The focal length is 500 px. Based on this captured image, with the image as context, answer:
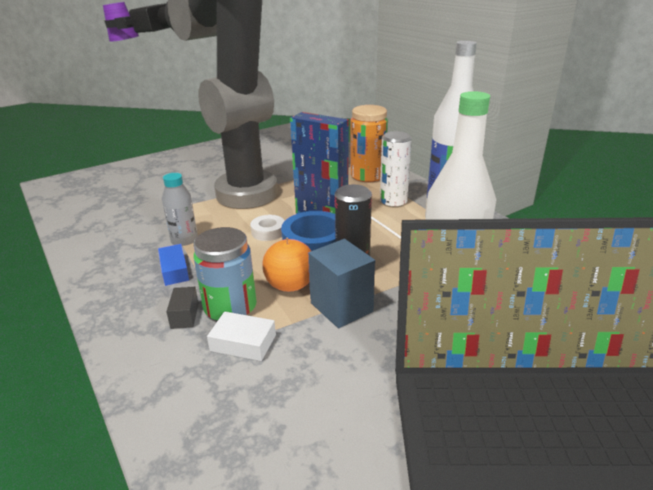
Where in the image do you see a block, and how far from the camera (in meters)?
[242,336], 0.621 meters

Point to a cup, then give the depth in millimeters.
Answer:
(116, 13), 1148 millimeters

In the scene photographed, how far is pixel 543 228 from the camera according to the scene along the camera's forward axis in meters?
0.51

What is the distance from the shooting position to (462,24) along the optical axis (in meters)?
2.12

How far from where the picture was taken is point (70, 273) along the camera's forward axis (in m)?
0.79

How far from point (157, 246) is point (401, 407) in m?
0.52

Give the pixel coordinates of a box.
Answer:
[318, 160]

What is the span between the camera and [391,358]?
0.62m

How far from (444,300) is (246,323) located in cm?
25.2

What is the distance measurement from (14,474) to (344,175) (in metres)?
1.21

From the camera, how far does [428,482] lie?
46.5cm

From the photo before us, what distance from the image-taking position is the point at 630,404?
535 mm

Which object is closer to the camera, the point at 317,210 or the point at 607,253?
the point at 607,253

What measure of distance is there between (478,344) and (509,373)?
5.6 centimetres

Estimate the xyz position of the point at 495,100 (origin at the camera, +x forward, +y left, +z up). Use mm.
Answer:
(2092, -703, 601)

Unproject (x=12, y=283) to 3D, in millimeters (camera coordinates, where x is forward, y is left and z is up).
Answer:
(2060, 1282, -158)

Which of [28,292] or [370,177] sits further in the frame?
[28,292]

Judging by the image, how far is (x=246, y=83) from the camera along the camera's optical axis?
86.3 centimetres

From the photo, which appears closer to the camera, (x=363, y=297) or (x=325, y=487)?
(x=325, y=487)

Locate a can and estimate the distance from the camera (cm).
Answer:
(395, 168), 91.6 cm

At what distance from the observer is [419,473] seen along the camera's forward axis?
47.3 centimetres
